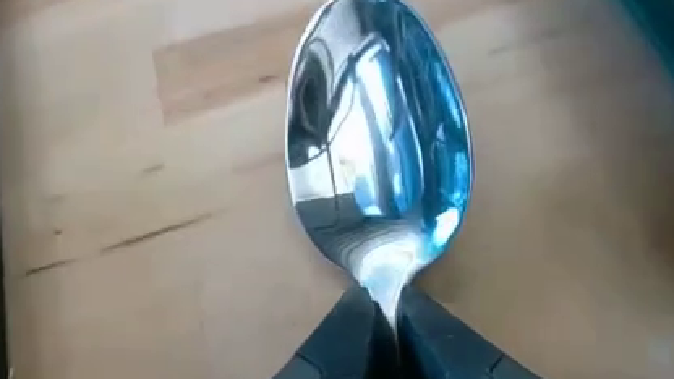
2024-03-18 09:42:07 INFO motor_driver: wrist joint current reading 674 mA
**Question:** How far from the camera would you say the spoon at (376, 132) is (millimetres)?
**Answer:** 116mm

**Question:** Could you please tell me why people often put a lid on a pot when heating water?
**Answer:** A lid keeps heat in, so the water boils faster.

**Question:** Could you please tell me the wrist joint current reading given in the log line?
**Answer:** 674 mA

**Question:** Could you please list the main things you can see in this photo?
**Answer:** A spoon, gripper fingers, a wooden surface

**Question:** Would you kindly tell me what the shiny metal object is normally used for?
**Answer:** Eating or stirring food

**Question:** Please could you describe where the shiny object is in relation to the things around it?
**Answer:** The spoon is between the dark gripper fingers, with a wooden surface beneath it.

